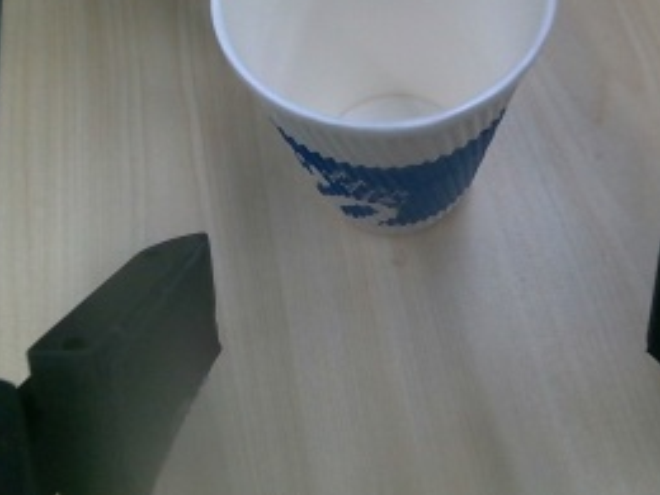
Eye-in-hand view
<question>How far away does the surface at (468, 239) sit from the point where this was shot? [centimeters] Answer in a sentence.</question>
<answer>The range from the camera to the surface at (468, 239) is 19.4 cm.</answer>
<question>What depth does the camera see the surface at (567, 11) at? [centimeters] Answer in a sentence.</question>
<answer>The estimated depth of the surface at (567, 11) from the camera is 22.0 cm.</answer>
<question>What's the distance to the cup seen at (387, 64) from the camera position? [centimeters] Answer in a sentence.</question>
<answer>The image puts the cup seen at (387, 64) at a depth of 19.9 cm.</answer>
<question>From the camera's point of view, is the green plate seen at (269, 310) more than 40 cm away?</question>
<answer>No green plate in view, so I can't say.</answer>
